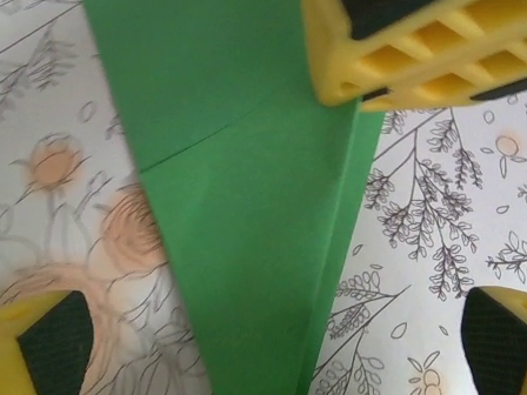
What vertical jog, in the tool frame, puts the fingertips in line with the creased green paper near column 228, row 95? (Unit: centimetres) Move 2.2 cm up.
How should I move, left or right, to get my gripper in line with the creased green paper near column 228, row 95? Left, I think.
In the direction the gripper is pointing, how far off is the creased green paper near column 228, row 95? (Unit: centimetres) Estimated 6.8 cm.
